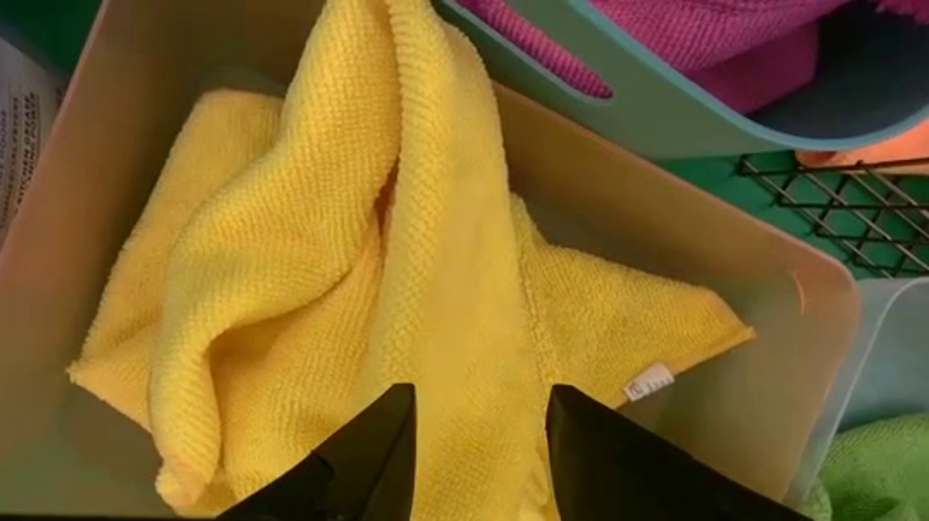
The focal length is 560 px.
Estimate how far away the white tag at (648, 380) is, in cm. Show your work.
Physical size ≈ 1.9 cm
Opposite edges: (626, 392), (667, 372)
Size in the image = √((667 − 626)² + (392 − 372)²) = 46 px
Depth = focal length × physical size / size in the image = 560 × 1.9 / 46 = 23.1 cm
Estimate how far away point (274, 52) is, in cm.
19.1
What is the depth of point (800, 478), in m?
0.203
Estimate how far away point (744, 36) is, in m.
0.146
